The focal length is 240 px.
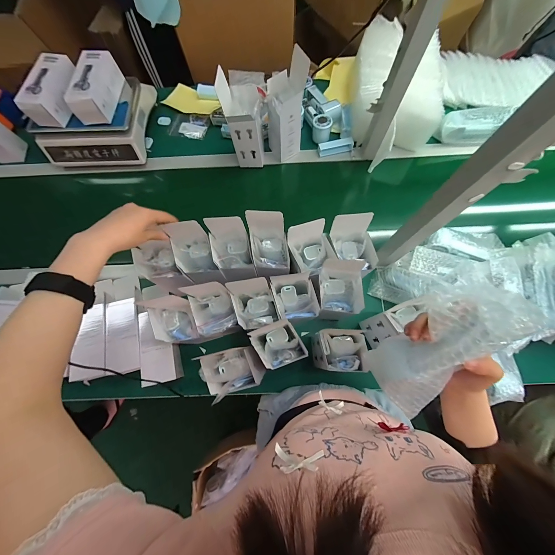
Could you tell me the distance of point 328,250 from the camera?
0.491 m

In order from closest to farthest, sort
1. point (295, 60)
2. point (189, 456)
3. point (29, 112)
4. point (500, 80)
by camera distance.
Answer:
point (295, 60)
point (29, 112)
point (500, 80)
point (189, 456)

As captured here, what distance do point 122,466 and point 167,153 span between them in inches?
56.82

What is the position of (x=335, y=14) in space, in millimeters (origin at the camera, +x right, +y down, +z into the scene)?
(264, -1191, 1104)

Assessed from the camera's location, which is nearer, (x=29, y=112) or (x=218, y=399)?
(x=218, y=399)

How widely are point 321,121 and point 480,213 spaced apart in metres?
0.915

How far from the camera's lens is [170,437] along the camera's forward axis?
130.9cm

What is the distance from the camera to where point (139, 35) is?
978mm

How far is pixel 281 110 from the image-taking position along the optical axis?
599 mm

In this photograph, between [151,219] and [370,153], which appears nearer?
[151,219]

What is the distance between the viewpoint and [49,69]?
60.9 cm

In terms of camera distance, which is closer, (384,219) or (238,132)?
(238,132)

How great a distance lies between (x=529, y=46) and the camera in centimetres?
91.2

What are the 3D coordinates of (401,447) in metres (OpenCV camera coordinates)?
(0.120, 0.164, 0.236)

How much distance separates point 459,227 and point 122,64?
1.676 metres

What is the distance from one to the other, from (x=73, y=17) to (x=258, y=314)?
63.73 inches

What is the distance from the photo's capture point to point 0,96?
766 millimetres

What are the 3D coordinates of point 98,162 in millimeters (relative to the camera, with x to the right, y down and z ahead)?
(-538, -346, 732)

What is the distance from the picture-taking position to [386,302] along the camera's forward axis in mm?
613

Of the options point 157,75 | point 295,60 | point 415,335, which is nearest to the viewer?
point 415,335

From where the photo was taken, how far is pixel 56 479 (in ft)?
0.656

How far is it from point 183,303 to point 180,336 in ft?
0.209

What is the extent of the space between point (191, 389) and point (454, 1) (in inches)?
73.53
